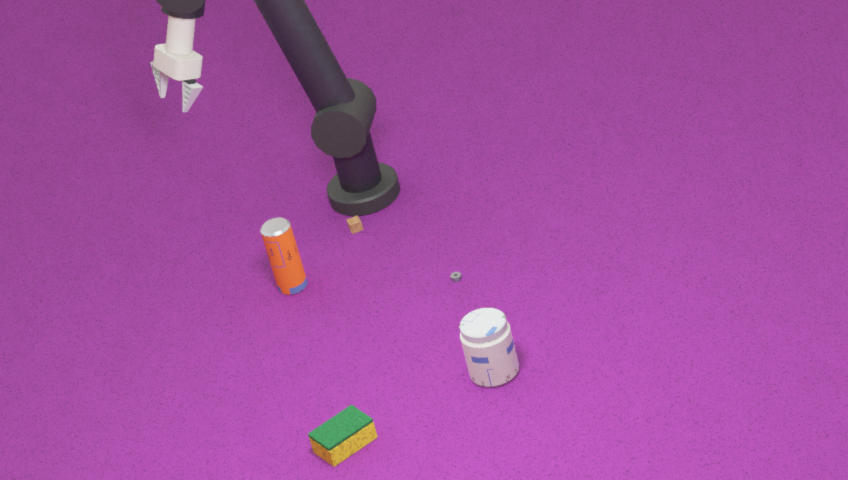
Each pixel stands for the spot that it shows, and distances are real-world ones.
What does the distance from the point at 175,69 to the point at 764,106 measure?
1.07 metres

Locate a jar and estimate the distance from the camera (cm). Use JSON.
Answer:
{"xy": [488, 347], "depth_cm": 334.8}

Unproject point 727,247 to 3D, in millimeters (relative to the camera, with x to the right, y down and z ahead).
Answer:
(506, 13, 3573)

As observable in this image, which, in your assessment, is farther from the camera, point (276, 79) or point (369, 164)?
point (276, 79)

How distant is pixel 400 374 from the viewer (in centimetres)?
347.6

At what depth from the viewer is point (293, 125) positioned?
4196 millimetres

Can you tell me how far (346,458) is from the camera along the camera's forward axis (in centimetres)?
332.8

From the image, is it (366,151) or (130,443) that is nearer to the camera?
(130,443)

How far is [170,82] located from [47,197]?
422mm

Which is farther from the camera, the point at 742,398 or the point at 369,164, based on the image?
the point at 369,164

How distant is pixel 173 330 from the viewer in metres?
3.71

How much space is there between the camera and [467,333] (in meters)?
3.35

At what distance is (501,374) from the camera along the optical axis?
3.38 meters

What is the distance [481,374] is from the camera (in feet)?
11.10

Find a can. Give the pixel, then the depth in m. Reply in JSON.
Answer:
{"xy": [284, 256], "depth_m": 3.673}

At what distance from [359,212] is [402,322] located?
0.35 m

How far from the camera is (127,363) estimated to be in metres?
3.66

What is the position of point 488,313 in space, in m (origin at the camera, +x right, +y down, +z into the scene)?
(0.102, 0.116, 3.384)

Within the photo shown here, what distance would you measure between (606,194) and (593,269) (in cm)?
22.0
